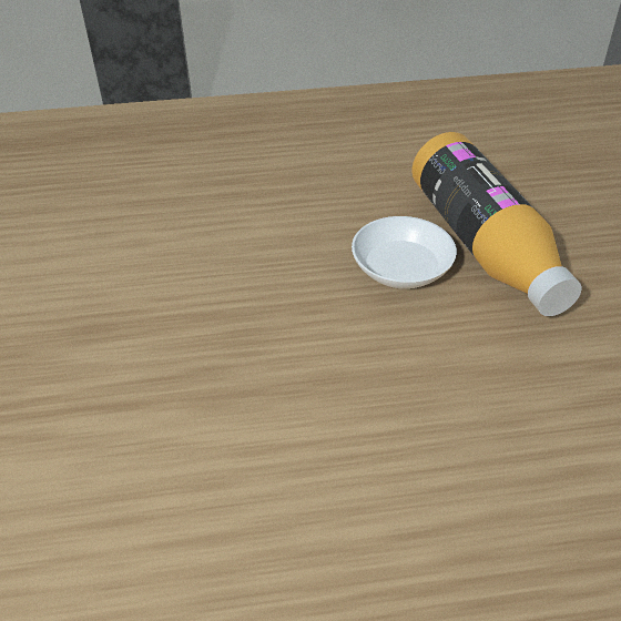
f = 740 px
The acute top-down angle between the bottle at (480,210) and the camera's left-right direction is 71 degrees.
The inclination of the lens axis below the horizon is 44 degrees.
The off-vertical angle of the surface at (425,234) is 36 degrees.
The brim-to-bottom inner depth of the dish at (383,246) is 1.4 cm.
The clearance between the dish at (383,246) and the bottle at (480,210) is 0.6 cm.
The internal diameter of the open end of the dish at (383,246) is 6.9 cm.
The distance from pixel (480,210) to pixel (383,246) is 7.5 cm.
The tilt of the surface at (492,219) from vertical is 53 degrees.
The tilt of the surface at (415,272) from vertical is 90 degrees.
